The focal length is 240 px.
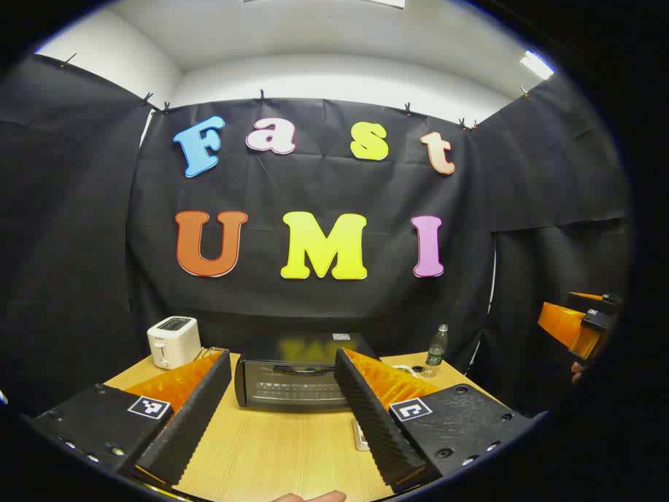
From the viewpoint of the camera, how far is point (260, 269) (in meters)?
0.797

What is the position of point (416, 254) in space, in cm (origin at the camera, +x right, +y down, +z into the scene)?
(33.9, 1.4, 91.2)

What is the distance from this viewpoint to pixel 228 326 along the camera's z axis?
756 millimetres

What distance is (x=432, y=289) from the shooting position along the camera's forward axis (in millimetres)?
921

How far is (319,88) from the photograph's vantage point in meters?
0.901

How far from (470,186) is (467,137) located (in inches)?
12.77

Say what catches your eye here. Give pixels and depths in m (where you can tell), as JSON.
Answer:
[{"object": "bottle", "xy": [437, 347], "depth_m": 0.592}, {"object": "white toaster", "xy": [173, 343], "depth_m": 0.483}, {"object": "worktop", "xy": [278, 451]}, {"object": "electric oven", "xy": [292, 381], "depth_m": 0.412}]

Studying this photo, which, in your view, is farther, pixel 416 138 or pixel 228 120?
pixel 416 138

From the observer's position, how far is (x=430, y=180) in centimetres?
94.8

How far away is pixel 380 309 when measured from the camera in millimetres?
869

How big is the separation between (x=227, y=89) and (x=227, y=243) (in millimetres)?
914

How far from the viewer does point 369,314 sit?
2.820 ft

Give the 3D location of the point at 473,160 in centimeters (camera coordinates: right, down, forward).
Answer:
(72.2, -49.7, 92.6)

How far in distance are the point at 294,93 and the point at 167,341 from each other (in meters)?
1.262

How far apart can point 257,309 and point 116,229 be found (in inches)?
26.53

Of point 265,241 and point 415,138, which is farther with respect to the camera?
point 415,138

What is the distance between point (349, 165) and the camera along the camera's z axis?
0.883 metres
